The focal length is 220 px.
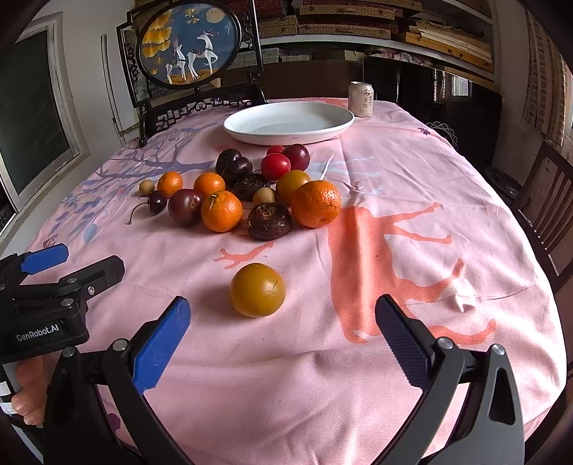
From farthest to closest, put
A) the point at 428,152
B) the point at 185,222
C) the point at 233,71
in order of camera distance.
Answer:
the point at 233,71 > the point at 428,152 > the point at 185,222

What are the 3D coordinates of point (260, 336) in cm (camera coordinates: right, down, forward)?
(-1.7, 6.9, 13.5)

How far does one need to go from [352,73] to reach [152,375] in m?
1.376

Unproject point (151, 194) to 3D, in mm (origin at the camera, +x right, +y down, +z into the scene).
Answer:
(-171, -49, 243)

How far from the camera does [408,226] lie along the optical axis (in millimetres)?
196

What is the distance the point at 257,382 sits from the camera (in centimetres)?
10.9

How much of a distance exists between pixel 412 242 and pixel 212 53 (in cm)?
67.4

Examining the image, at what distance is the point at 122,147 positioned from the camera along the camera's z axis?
0.517 m

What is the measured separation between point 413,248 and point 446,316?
0.071 meters

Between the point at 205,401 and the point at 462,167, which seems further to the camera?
the point at 462,167

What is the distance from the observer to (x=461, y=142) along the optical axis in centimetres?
96.0

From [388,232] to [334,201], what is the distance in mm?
61

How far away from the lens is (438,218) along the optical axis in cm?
20.1

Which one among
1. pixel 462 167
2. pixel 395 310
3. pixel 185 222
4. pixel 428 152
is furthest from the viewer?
pixel 428 152

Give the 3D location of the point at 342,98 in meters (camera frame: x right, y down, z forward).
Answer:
(0.199, -0.472, 0.662)

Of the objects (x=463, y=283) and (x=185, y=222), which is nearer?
(x=463, y=283)

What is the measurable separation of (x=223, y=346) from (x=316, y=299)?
7.3 cm

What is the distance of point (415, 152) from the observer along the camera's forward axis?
0.320 meters

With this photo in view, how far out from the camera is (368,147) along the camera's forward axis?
0.333 metres

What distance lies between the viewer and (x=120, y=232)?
0.740 feet

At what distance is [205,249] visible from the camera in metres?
0.195

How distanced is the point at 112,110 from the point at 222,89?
3.839ft

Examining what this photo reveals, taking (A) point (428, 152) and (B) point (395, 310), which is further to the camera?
(A) point (428, 152)
